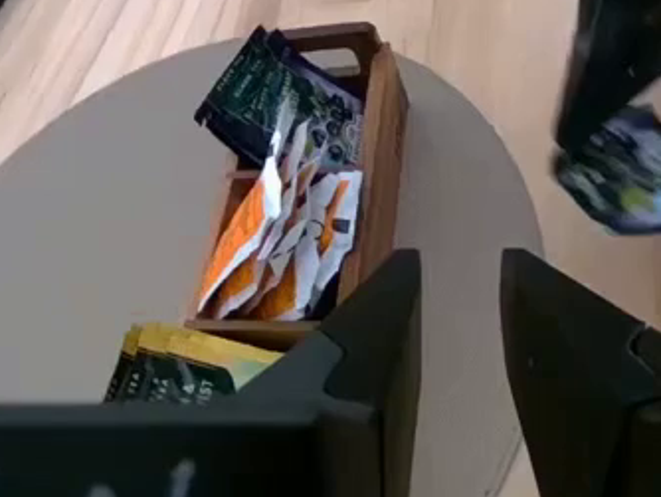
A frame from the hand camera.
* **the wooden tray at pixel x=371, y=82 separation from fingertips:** 23.3 centimeters
